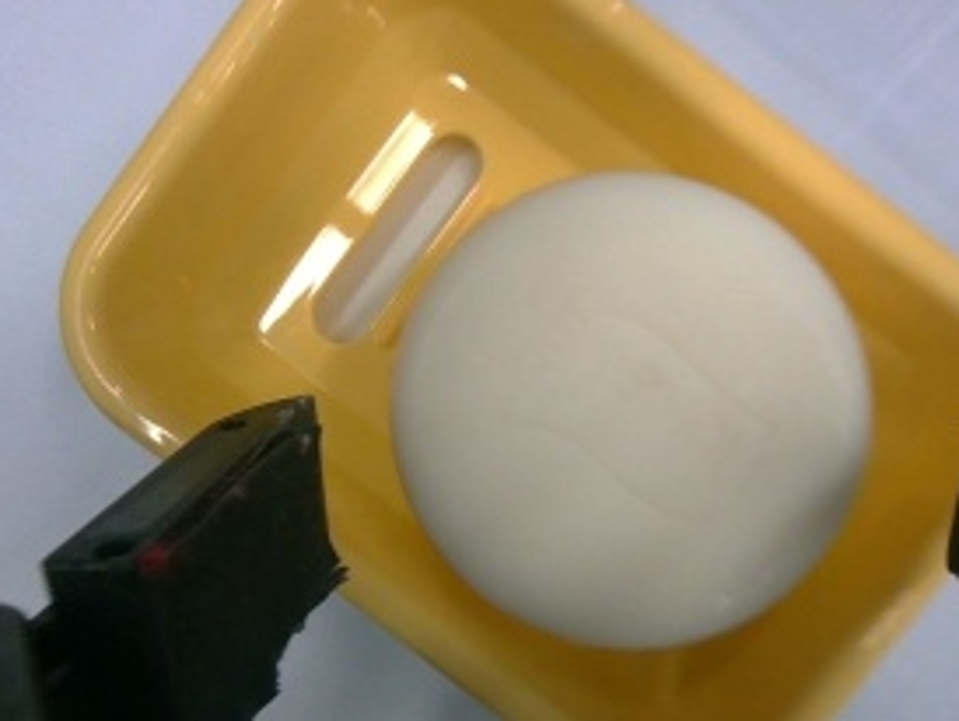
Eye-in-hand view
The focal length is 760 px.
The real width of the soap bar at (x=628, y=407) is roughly 6.7 centimeters.
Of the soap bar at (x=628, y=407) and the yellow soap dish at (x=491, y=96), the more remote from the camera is the yellow soap dish.
